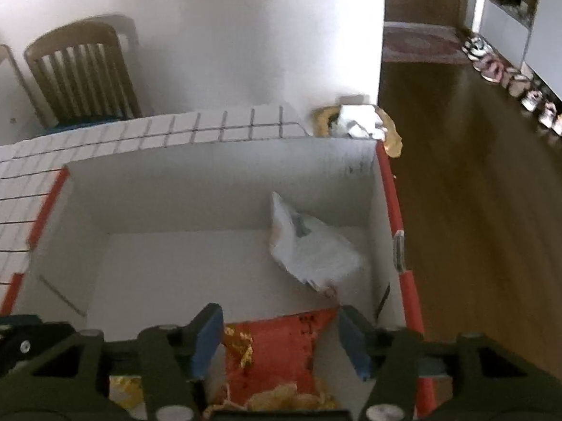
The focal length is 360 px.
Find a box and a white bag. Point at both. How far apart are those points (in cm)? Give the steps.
Box: at (218, 171), depth ~ 28.8 cm
White bag: at (313, 253), depth ~ 28.1 cm
Offset in the image plane ~ 10.2 cm
Depth offset = 28.8 - 28.1 = 0.7 cm
Total distance = sqrt(offset in the image plane**2 + depth offset**2) = sqrt(10.2**2 + 0.7**2) = 10.2 cm
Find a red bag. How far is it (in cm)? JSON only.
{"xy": [275, 358], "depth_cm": 21.0}
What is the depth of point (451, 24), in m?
2.243
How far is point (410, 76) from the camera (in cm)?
188.3
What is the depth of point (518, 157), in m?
1.432
